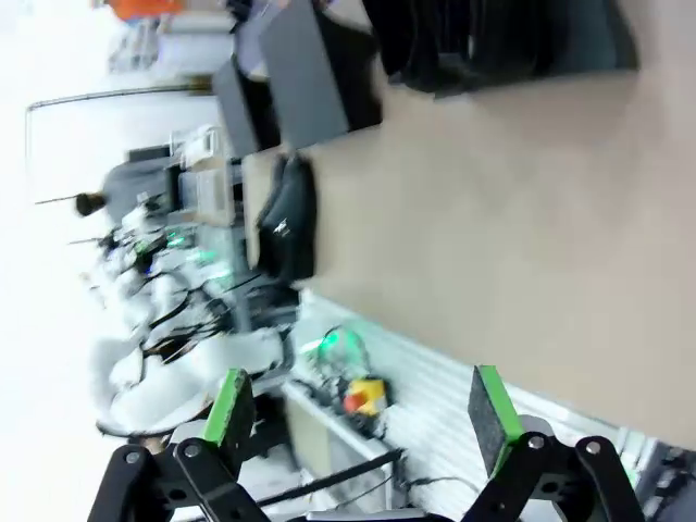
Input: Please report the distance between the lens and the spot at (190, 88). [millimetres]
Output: 4194 millimetres.
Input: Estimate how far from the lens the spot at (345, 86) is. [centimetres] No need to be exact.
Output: About 54 centimetres from the camera.
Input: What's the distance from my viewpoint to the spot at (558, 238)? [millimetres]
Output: That's 359 millimetres.
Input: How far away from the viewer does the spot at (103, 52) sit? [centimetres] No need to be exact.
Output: 368 centimetres, roughly.
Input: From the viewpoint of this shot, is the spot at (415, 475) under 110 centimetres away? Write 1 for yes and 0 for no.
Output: 1
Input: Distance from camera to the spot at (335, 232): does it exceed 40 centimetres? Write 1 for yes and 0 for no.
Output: 1
